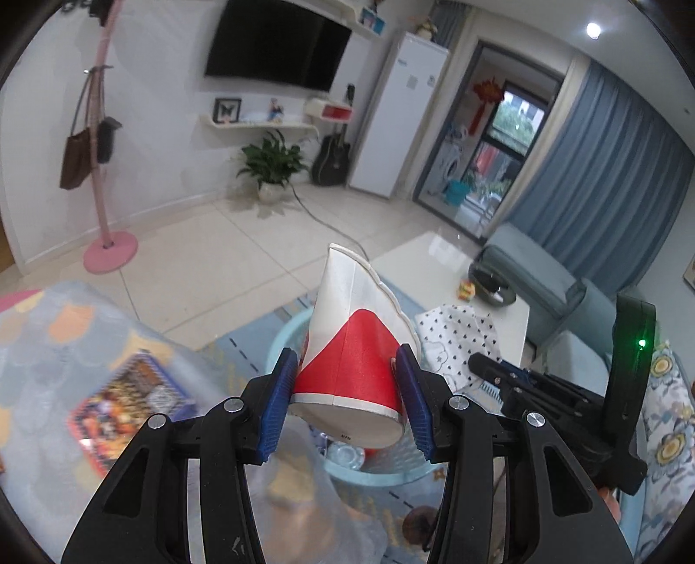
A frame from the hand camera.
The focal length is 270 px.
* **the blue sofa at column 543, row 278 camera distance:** 1407 mm.
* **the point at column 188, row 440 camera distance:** 61 mm.
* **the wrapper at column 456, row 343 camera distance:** 224 mm.
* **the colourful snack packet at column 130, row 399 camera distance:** 114 mm.
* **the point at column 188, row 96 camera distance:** 1014 mm.
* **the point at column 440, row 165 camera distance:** 3039 mm.
